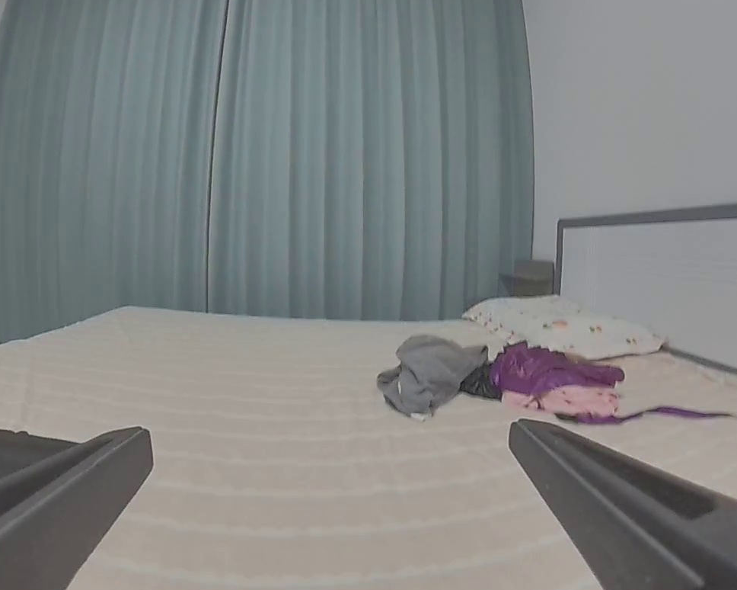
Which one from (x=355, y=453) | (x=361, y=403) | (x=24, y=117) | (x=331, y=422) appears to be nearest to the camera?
(x=355, y=453)

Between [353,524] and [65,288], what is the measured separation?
84.74 inches

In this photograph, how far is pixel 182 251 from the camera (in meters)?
1.84

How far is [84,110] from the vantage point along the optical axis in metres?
1.69

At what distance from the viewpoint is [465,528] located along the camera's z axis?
0.45 meters

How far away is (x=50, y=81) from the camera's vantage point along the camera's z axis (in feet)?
5.38

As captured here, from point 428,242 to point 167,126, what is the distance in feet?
4.87

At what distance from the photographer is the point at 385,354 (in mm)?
1193

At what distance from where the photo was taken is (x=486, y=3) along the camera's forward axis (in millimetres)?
1834

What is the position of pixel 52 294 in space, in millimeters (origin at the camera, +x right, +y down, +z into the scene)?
(-1762, 52, 1805)

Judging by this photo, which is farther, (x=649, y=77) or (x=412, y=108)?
(x=412, y=108)

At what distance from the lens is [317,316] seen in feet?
6.41

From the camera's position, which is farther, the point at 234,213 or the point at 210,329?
the point at 234,213

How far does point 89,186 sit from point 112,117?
15.86 inches

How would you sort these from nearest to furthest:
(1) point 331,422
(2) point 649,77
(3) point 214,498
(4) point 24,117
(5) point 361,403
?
(3) point 214,498 < (1) point 331,422 < (5) point 361,403 < (2) point 649,77 < (4) point 24,117

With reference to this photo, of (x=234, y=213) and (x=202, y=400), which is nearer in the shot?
(x=202, y=400)

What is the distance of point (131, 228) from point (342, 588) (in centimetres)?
198.9

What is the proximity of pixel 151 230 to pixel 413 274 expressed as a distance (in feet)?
4.47

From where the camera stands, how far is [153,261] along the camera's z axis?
183.8 centimetres

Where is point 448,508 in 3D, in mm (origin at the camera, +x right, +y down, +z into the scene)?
(106, 277, 489)

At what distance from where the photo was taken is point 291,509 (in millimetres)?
466

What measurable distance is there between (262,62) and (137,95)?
71.3 cm

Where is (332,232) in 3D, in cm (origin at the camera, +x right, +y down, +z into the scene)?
(-17.6, -30.7, 191.9)
